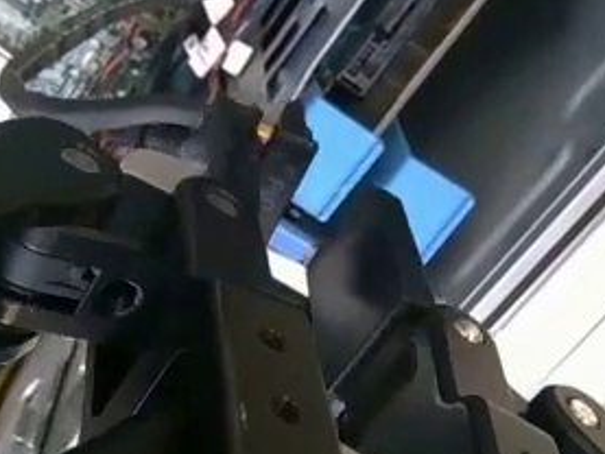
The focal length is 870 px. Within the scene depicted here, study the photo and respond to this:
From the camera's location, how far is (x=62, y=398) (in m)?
0.282

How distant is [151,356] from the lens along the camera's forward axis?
10.4 cm

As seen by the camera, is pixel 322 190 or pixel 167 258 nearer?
pixel 167 258

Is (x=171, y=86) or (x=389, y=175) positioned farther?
(x=171, y=86)

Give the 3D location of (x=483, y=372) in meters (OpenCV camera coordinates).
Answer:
(0.024, 0.019, 0.115)

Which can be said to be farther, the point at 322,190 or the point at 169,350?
the point at 322,190

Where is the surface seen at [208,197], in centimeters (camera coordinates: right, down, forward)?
(-1.3, -0.4, 11.8)

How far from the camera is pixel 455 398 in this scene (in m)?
0.107

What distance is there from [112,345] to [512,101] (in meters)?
0.193

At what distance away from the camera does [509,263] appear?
226mm

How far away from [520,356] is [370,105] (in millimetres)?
260

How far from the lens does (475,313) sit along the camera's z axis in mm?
228

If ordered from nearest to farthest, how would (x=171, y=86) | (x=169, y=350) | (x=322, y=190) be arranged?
(x=169, y=350) < (x=322, y=190) < (x=171, y=86)

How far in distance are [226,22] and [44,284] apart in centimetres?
19.2

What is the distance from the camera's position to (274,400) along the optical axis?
0.276 feet

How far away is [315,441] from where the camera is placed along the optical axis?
0.268 ft

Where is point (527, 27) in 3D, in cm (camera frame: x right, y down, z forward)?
(7.4, -6.6, 28.9)

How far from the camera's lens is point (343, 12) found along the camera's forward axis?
0.218 meters

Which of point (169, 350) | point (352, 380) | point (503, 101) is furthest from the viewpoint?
point (503, 101)

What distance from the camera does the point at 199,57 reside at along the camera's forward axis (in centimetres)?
29.0

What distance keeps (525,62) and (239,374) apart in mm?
219

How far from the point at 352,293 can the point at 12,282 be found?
2.34 inches

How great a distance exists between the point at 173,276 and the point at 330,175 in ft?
0.381
